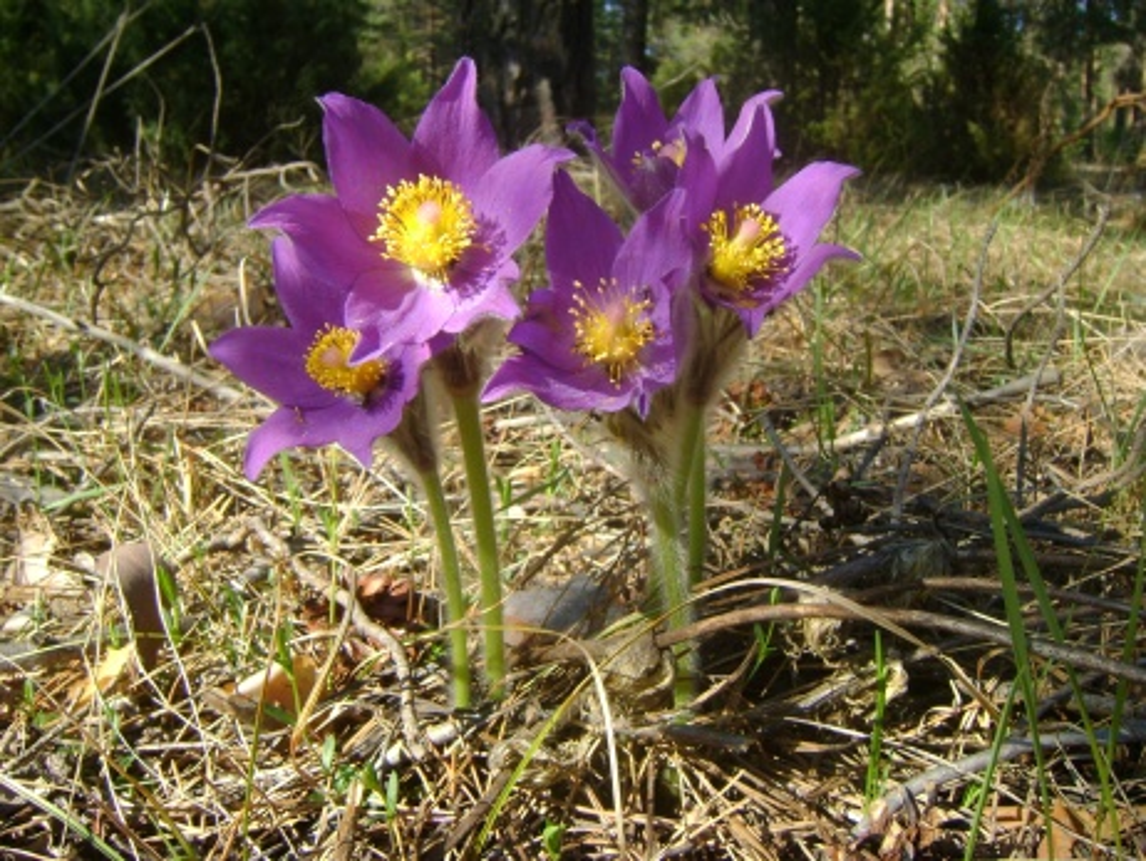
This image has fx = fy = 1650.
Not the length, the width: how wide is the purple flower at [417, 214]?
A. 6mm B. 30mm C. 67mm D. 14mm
C

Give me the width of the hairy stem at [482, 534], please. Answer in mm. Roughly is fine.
5mm

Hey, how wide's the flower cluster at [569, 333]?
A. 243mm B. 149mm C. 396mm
B

